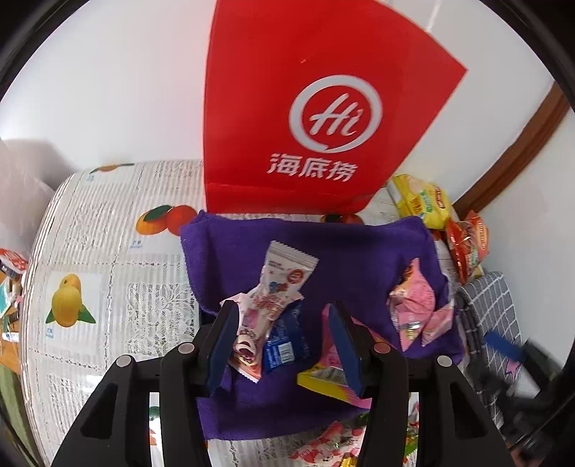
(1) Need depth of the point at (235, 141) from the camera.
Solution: Around 7.0 inches
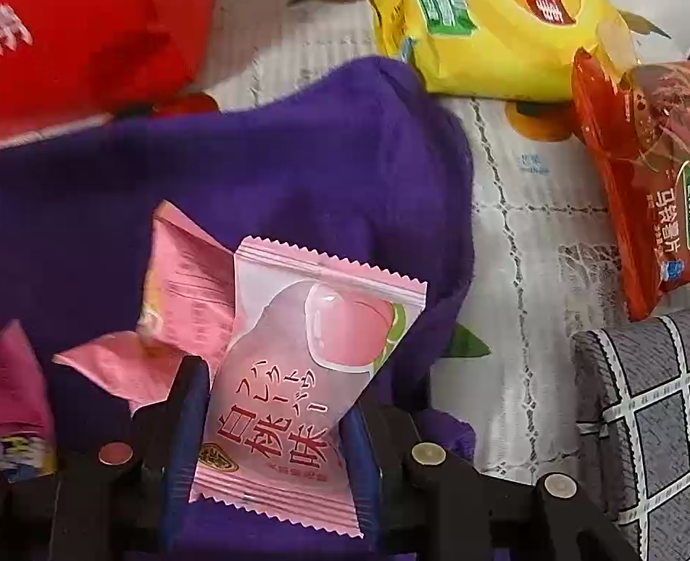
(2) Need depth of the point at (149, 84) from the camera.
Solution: Around 8.3 inches
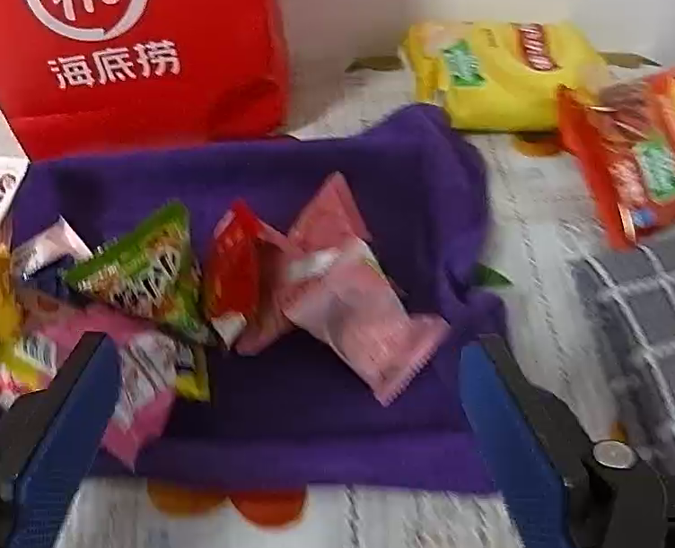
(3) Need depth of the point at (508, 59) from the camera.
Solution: Around 15.2 inches
